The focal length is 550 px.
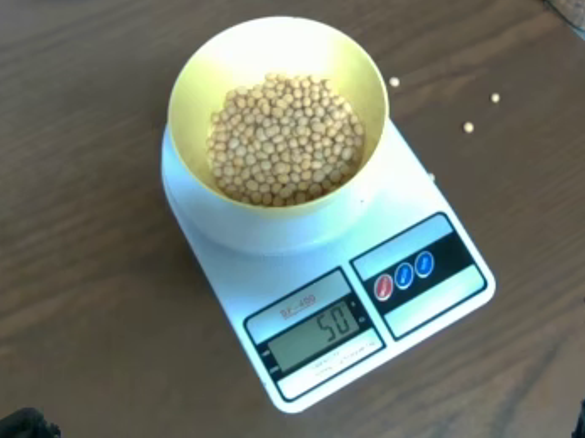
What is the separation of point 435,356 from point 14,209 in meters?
0.298

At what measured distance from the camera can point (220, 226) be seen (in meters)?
0.318

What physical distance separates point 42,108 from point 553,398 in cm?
39.8

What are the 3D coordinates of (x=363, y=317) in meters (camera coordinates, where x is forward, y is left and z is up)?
(0.322, -0.042, -0.059)

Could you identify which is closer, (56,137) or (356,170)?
(356,170)

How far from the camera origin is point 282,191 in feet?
1.049

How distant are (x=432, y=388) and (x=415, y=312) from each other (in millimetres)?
47

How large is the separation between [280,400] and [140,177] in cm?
18.1

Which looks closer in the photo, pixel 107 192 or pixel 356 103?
pixel 356 103

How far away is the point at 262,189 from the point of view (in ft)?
1.054

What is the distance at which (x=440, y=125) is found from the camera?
15.09 inches

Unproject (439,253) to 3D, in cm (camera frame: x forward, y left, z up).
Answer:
(33.2, -9.0, -2.1)

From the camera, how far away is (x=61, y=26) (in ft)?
1.444

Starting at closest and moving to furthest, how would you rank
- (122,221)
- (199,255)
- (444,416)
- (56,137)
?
(444,416) < (199,255) < (122,221) < (56,137)

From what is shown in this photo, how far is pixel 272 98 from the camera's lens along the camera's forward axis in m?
0.341

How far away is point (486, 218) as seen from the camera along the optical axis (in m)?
0.356

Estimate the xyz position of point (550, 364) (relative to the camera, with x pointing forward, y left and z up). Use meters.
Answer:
(0.319, -0.156, -0.088)

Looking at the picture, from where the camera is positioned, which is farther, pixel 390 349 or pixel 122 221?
pixel 122 221

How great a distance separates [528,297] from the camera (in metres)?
0.334

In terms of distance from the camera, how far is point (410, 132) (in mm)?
383

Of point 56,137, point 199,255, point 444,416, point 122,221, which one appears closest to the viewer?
point 444,416

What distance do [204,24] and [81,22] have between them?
97 mm

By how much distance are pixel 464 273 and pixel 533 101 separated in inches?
5.73
